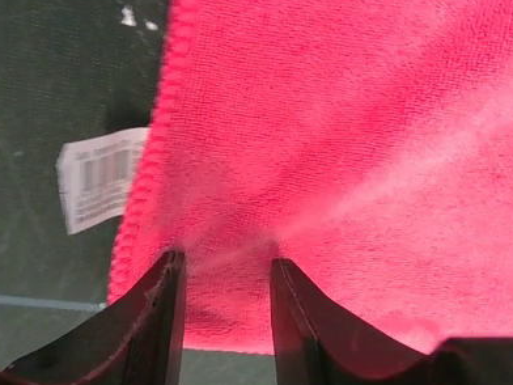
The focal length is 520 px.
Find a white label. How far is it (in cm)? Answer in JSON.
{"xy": [104, 180], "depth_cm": 14.3}
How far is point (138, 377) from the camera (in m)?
0.080
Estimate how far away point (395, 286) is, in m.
0.166
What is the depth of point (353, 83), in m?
0.136
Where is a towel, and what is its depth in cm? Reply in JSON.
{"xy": [407, 87], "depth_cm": 13.8}
